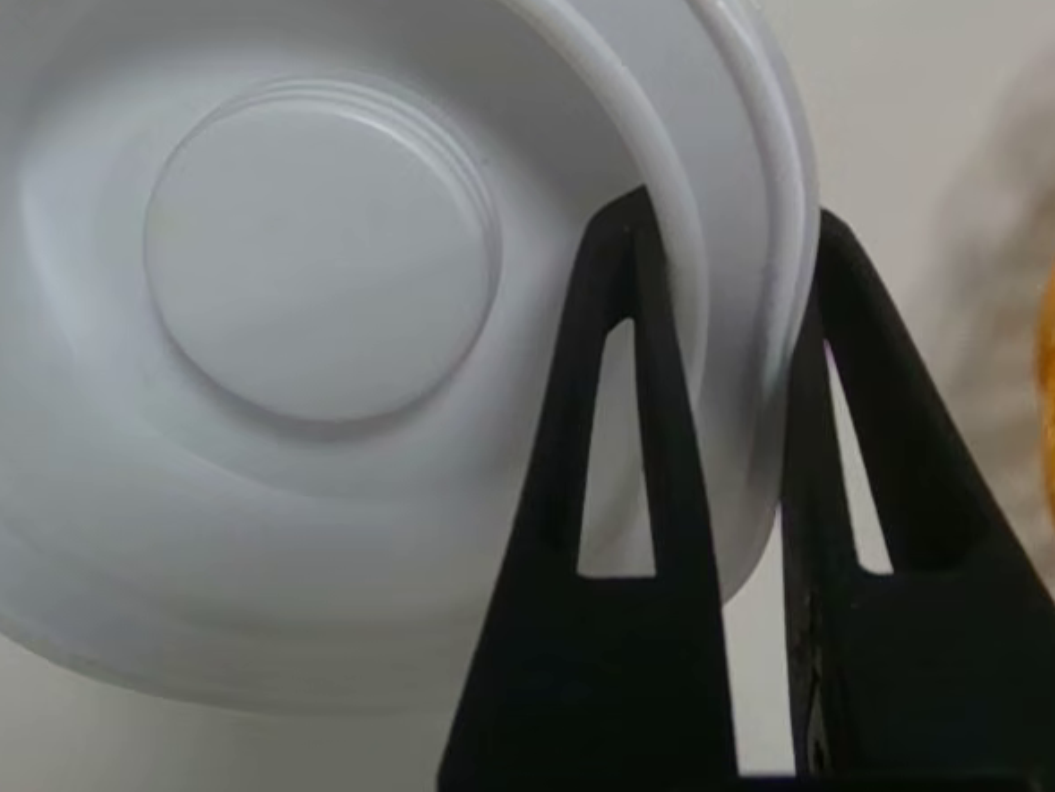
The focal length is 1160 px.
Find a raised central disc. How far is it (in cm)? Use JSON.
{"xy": [262, 215], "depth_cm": 17.8}
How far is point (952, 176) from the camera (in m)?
0.289
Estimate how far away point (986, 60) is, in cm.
29.4
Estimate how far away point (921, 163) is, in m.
0.291
